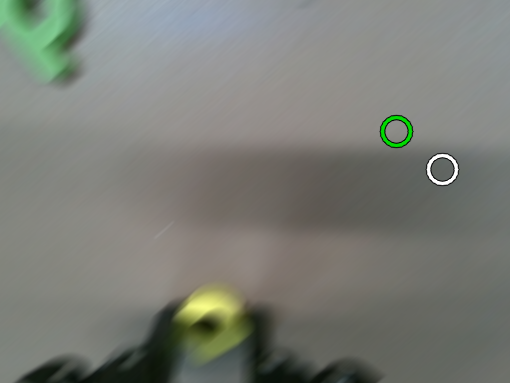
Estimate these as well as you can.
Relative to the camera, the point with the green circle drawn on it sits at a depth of 13.7 centimetres.
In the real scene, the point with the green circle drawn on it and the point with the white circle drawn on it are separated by 2.2 centimetres, point to point.
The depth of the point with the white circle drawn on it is 14.0 centimetres.
